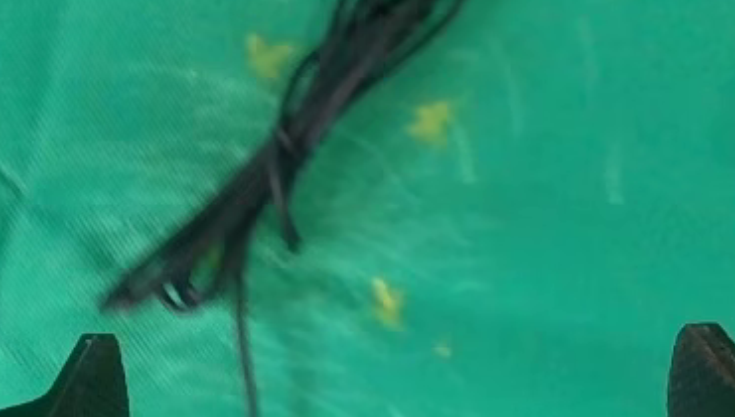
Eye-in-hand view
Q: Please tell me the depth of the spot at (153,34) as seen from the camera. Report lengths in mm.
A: Somewhere near 251 mm.
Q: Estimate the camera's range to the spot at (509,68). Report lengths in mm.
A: Maybe 291 mm.
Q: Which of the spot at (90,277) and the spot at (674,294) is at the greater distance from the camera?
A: It's the spot at (674,294).
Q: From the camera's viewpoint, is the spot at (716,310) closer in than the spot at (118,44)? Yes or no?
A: no
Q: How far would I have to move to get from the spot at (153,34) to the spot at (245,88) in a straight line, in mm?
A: roughly 30 mm
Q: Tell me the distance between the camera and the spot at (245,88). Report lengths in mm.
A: Maybe 261 mm.
